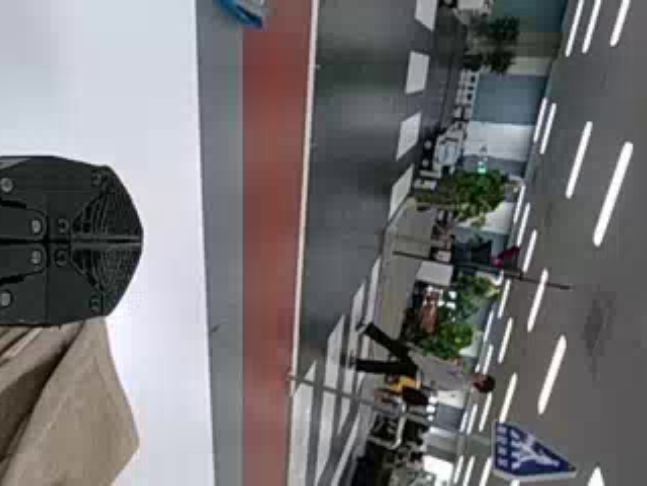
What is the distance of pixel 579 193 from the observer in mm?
7271

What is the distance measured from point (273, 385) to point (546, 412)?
4774mm

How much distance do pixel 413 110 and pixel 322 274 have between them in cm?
419.4

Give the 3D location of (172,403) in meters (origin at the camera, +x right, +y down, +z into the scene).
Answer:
(-0.169, 0.180, 0.476)

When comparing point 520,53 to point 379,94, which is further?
point 520,53

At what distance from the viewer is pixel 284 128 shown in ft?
8.75

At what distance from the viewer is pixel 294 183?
298.0 cm

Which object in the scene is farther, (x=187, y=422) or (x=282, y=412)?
(x=282, y=412)

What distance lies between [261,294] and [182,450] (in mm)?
2357

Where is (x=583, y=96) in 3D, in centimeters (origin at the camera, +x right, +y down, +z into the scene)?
(469.7, -267.2, 833.3)

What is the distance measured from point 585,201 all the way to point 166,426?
7.60 metres

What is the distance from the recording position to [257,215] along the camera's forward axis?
2577 mm

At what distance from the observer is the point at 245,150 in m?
2.28

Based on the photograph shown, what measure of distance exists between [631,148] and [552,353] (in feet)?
10.08

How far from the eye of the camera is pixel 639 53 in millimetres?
5819

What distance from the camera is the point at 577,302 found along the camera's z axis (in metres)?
6.16

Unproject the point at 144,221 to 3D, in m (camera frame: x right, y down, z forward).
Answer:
(-0.157, -0.019, 0.372)

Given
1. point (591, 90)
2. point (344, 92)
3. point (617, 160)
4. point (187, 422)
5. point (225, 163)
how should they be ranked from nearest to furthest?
point (187, 422), point (225, 163), point (344, 92), point (617, 160), point (591, 90)

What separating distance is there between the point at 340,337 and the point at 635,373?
2795mm

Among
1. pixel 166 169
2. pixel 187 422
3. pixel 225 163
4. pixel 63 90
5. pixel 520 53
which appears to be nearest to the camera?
pixel 63 90

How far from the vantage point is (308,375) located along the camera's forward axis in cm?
422.5

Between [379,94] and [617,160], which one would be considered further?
[617,160]

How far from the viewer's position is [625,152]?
539.4 centimetres
